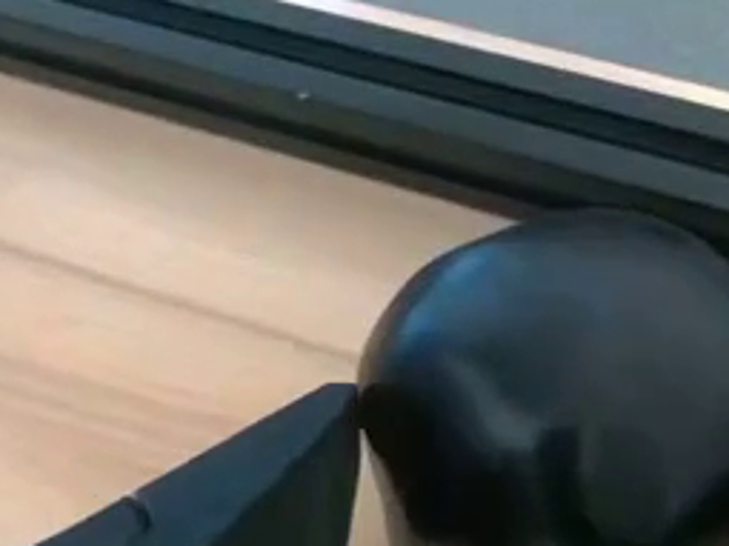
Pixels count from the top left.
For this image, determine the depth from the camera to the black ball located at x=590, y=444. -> I'd estimate 9.2 cm.
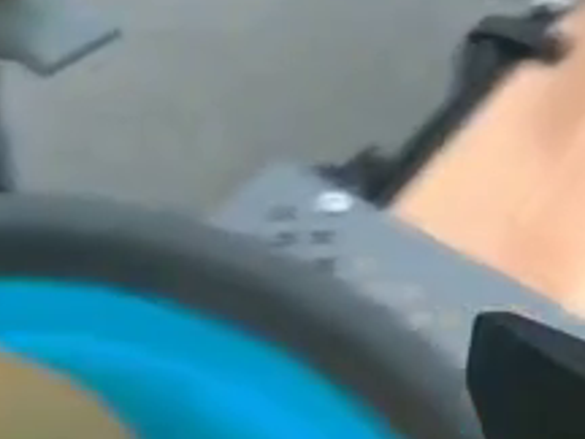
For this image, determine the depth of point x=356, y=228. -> I'd estimate 29.2 cm.
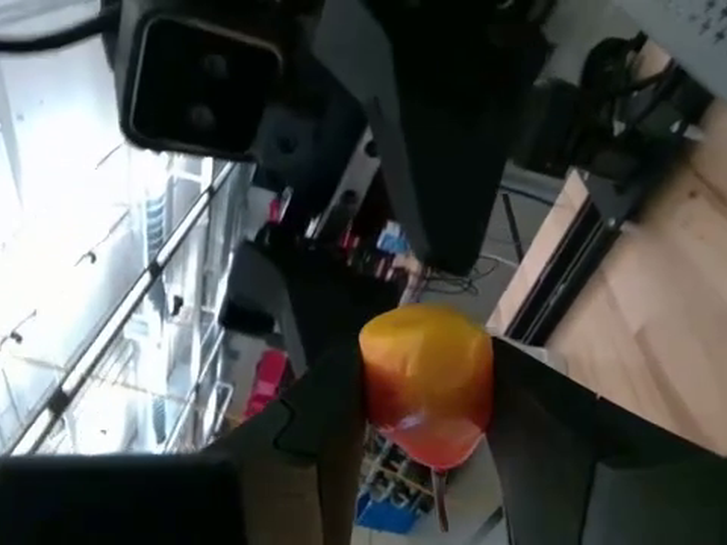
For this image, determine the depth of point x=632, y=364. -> I'd estimate 45.0 cm.
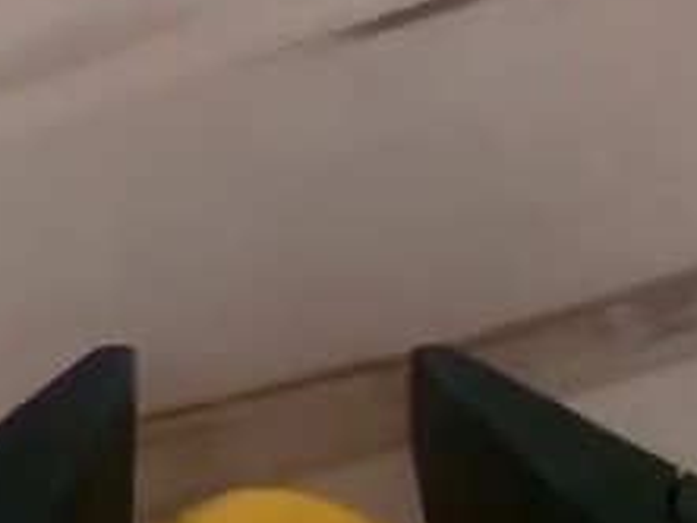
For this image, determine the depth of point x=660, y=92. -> I'd estimate 11.7 cm.
